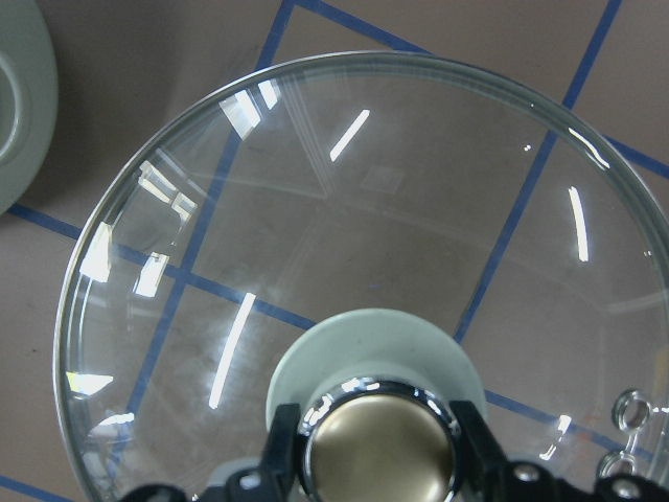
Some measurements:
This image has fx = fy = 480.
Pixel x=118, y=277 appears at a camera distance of 8.1 in.
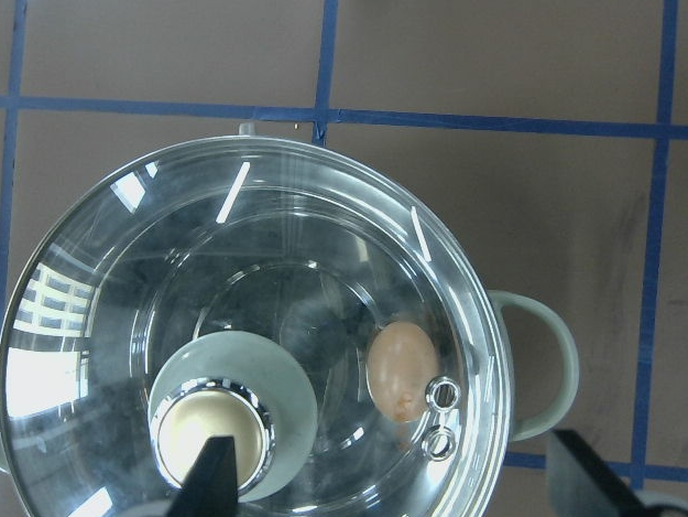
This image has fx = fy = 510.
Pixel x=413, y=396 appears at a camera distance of 11.5 in.
